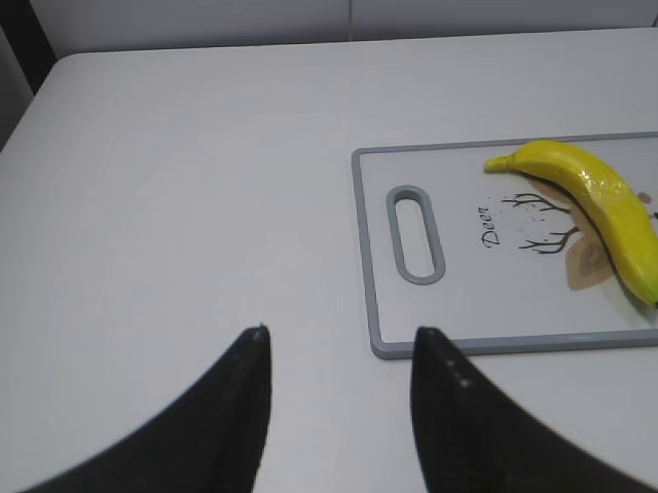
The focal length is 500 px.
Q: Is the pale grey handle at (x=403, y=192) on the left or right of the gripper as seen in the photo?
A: Right
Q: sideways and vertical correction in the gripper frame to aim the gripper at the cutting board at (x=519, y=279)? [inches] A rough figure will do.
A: 6 inches to the right / 4 inches down
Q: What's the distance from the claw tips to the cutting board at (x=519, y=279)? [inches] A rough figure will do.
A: About 13 inches
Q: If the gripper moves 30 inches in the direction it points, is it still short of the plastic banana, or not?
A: No
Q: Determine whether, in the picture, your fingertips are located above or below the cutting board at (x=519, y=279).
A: Below
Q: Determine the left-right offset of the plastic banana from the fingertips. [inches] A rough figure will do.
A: 9 inches to the right
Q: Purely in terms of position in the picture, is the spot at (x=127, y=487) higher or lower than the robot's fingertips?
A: Lower
